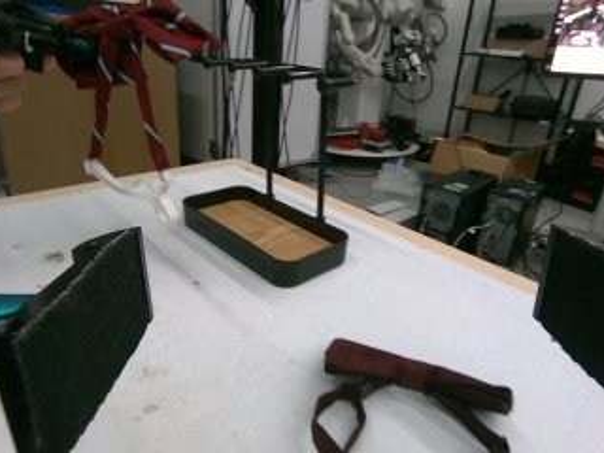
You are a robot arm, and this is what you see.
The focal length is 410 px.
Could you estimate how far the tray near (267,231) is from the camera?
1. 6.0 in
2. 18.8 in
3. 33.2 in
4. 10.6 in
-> 2
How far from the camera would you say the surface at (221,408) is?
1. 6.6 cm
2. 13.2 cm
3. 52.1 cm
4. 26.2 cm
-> 4
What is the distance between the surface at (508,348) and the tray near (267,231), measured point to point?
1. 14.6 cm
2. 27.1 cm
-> 2
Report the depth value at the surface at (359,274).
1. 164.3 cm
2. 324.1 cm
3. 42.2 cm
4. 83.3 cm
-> 3
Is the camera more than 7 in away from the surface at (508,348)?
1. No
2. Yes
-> 2
